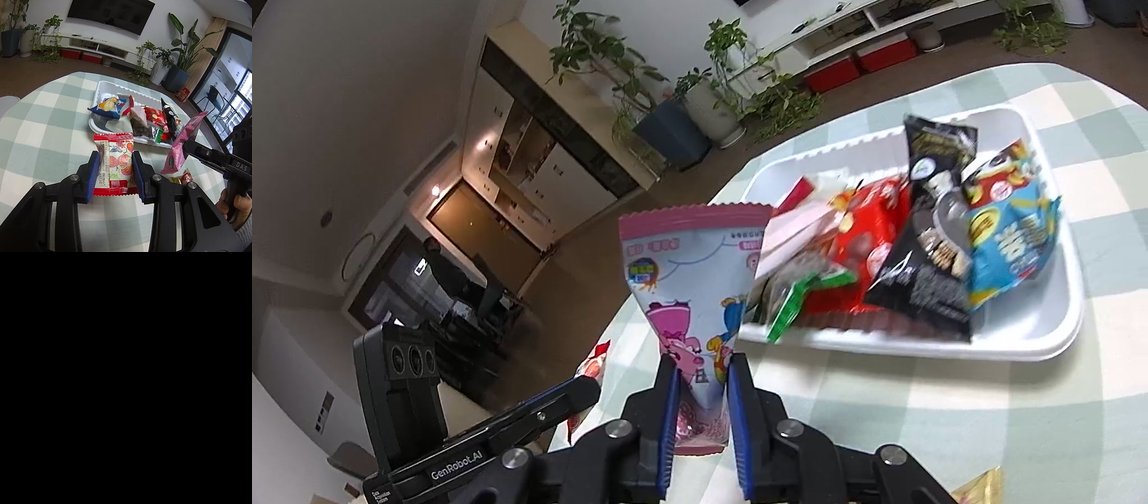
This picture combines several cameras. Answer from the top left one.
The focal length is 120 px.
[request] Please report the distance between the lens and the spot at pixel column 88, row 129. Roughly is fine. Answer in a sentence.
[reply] The distance from the camera to the spot at pixel column 88, row 129 comes out to 10 in.
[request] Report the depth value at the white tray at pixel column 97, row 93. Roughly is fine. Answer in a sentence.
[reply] Relative to the camera, the white tray at pixel column 97, row 93 sits at a depth of 12 in.
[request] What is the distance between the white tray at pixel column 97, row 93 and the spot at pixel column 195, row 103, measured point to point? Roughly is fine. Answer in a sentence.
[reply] Going straight from the white tray at pixel column 97, row 93 to the spot at pixel column 195, row 103 covers 124 in.
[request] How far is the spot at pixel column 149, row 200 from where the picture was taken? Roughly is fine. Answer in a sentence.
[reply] The camera is separated from the spot at pixel column 149, row 200 by 3 in.
